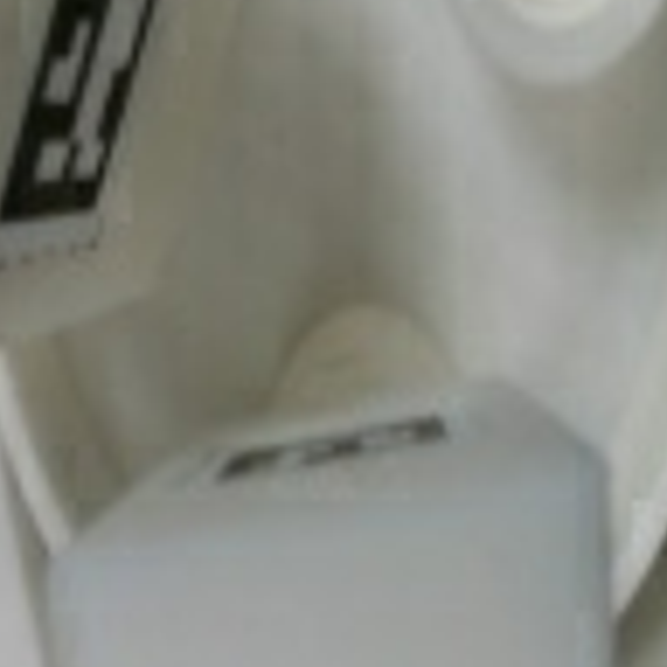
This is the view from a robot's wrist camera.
Of the spot at [649, 10] and the spot at [587, 413], the one farther from the camera is the spot at [587, 413].
In this image, the spot at [635, 621] is behind the spot at [385, 531] by roughly 89 mm.
The distance between the lens and the spot at [663, 253] is 155 mm.
Out of the spot at [177, 142] and the spot at [253, 302], closest to the camera is the spot at [177, 142].
